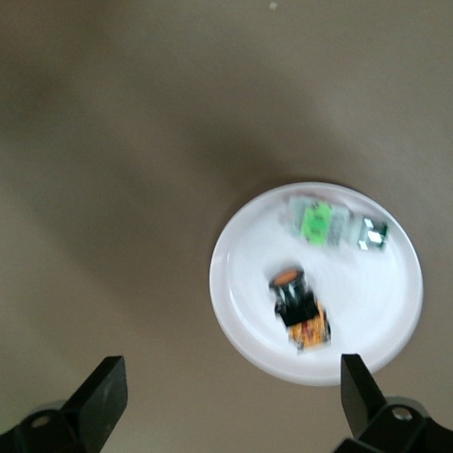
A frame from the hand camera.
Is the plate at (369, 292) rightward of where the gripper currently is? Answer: Yes
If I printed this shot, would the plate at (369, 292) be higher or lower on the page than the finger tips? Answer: The plate at (369, 292) is higher in the shot.
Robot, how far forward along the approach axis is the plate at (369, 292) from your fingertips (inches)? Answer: About 6.4 in along the axis.
